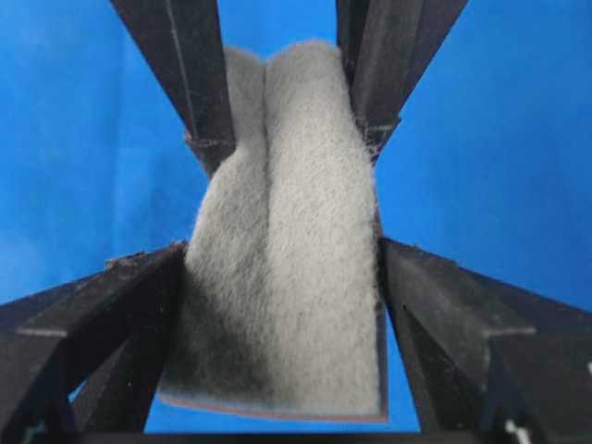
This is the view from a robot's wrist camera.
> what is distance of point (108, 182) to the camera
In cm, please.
Approximately 33.3 cm
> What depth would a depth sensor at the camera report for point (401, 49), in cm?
Approximately 14.8 cm
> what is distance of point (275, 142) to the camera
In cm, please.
Approximately 16.9 cm
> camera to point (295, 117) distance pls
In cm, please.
Approximately 16.9 cm
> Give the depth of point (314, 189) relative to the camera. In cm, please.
Approximately 14.8 cm
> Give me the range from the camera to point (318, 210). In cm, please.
Approximately 14.4 cm
